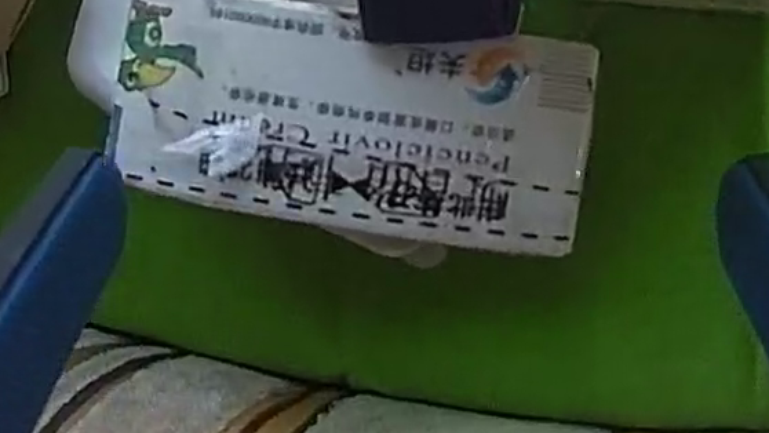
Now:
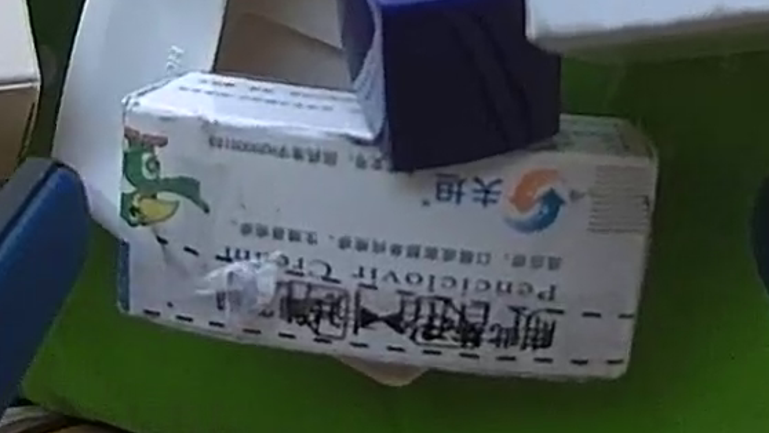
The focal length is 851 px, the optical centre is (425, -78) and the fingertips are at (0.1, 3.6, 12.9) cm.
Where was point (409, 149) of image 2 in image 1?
[385, 22]
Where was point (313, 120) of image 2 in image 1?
[308, 3]
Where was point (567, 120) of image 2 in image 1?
[529, 20]
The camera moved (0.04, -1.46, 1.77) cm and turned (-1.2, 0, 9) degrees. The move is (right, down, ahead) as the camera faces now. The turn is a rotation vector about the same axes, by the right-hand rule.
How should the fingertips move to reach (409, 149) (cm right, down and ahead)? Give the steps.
Match in image 1: (385, 22)
Lens distortion: small
With the camera's turn undone = (385, 22) rotated by (1.2, 0, -9) degrees = (400, 9)
Parallax in y = 9 − 149 = -140 px
Pixels from centre = 9 − (-78) = 87 px
Depth = (focal length × move down − pixels from centre × move ahead) ÷ parallax = (851 × (-1.46) − 87 × 1.77) ÷ (-140) = (-1242.46 − 153.99) ÷ (-140) = -1396.45 ÷ (-140) = 10.0 cm
Right of the camera = (x − centre x) × depth ÷ focal length = (409 − 425) × 10.0 ÷ 851 = -0.2 cm
Down from the camera = (y − centre y) × depth ÷ focal length = (149 − (-78)) × 10.0 ÷ 851 = 2.7 cm
Offset = (right, down, depth) − fingertips = (-0.2, 2.7, 10.0) − (0.1, 3.6, 12.9) = (-0.3, -0.9, -2.9) cm
Between the fingers? maybe
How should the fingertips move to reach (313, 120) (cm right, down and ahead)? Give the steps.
Match in image 1: (308, 3)
Lens distortion: small
With the camera's turn undone = (308, 3) rotated by (1.2, 0, -9) degrees = (321, 2)
Parallax in y = 2 − 120 = -118 px
Pixels from centre = 2 − (-78) = 80 px
Depth = (focal length × move down − pixels from centre × move ahead) ÷ parallax = (851 × (-1.46) − 80 × 1.77) ÷ (-118) = (-1242.46 − 141.6) ÷ (-118) = -1384.06 ÷ (-118) = 11.7 cm
Right of the camera = (x − centre x) × depth ÷ focal length = (313 − 425) × 11.7 ÷ 851 = -1.5 cm
Down from the camera = (y − centre y) × depth ÷ focal length = (120 − (-78)) × 11.7 ÷ 851 = 2.7 cm
Offset = (right, down, depth) − fingertips = (-1.5, 2.7, 11.7) − (0.1, 3.6, 12.9) = (-1.6, -0.9, -1.2) cm
Between the fingers? maybe
